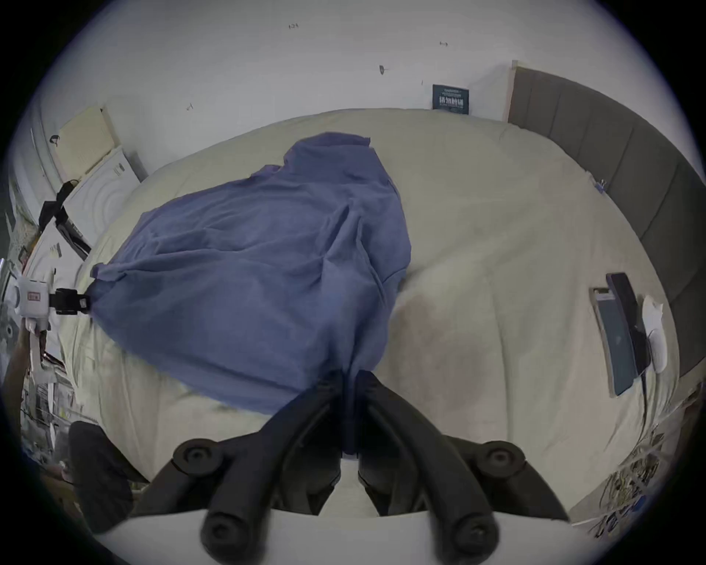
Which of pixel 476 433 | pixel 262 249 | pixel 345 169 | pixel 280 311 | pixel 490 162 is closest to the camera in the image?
pixel 476 433

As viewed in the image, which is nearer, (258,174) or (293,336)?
(293,336)

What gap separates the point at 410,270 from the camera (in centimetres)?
18.9

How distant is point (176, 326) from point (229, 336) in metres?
0.08

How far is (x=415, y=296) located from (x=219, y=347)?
7.29 inches

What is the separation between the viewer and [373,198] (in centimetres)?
22.9

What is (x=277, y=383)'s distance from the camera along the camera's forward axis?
14.7 cm

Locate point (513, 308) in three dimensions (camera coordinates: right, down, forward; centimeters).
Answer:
(15.0, 2.4, 15.7)

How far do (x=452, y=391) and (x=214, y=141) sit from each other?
1.35 metres

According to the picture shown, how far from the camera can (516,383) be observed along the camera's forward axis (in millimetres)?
124

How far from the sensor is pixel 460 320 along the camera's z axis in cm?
16.0

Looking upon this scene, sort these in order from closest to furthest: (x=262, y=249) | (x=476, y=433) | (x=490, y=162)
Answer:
(x=476, y=433), (x=262, y=249), (x=490, y=162)

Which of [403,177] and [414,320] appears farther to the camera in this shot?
[403,177]

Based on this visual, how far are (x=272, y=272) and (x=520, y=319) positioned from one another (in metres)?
0.24

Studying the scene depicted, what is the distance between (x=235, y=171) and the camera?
0.38 metres

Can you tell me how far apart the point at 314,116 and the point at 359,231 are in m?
0.79

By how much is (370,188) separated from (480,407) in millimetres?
258

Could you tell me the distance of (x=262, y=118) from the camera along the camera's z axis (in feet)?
2.41

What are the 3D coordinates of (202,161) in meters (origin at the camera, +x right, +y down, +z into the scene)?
(-0.548, -0.442, 0.547)

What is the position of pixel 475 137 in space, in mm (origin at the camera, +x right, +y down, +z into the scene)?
(309, -366, 382)

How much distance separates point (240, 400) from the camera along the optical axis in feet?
0.46

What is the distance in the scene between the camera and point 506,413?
0.11 m
